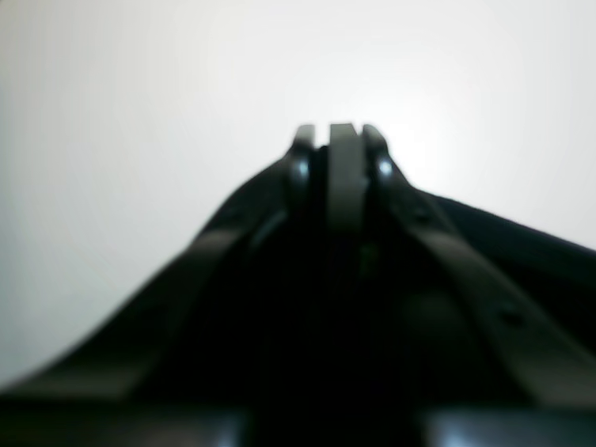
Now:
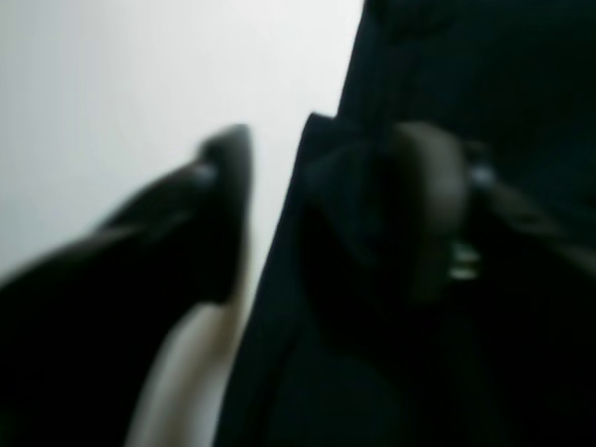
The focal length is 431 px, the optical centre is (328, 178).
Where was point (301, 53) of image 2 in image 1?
hidden
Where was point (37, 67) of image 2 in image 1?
out of view
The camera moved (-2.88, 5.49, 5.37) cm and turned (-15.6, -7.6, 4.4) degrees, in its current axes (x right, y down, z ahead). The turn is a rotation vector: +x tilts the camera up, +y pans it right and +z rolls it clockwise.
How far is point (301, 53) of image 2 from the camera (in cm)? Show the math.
Same point in image 1: hidden, so can't triangulate
Depth ≈ 16.9 cm
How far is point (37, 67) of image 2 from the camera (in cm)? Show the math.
Same point in image 1: out of view, so can't triangulate
Depth ≈ 18.6 cm
